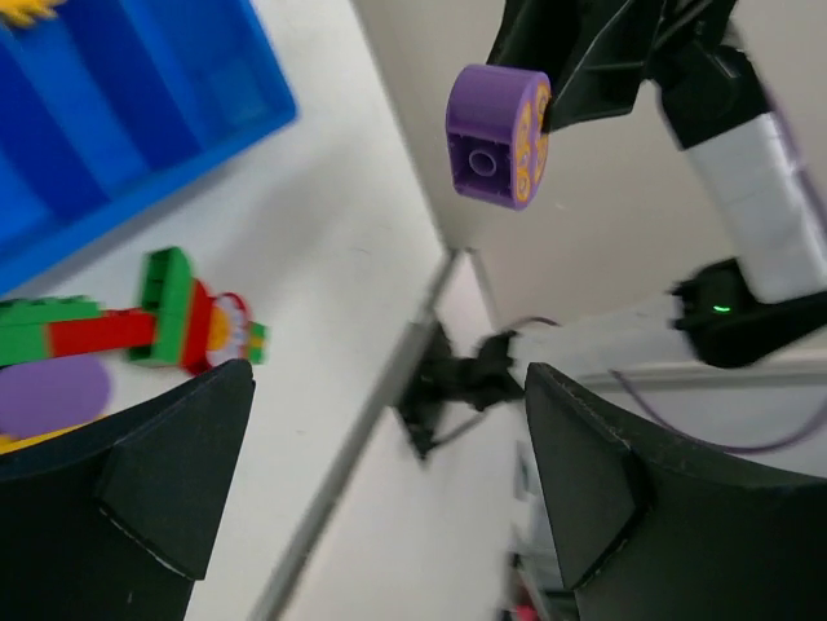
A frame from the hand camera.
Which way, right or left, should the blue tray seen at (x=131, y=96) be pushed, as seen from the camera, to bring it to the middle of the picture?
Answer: right
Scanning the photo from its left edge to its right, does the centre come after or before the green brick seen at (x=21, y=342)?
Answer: after
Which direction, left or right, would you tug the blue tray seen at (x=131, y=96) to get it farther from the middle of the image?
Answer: left
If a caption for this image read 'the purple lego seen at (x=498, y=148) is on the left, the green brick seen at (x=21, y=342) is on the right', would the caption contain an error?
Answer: yes
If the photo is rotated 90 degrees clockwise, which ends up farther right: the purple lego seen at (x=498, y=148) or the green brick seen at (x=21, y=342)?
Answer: the purple lego
